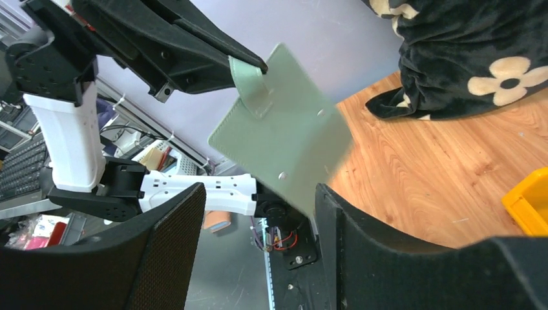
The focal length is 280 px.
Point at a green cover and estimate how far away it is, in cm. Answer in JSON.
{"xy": [282, 135], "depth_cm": 22.4}
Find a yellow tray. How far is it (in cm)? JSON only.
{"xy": [526, 199], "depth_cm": 36.7}
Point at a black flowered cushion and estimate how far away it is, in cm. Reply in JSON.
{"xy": [474, 48], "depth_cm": 41.4}
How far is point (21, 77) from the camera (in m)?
0.275
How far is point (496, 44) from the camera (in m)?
0.396
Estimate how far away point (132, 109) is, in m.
0.691
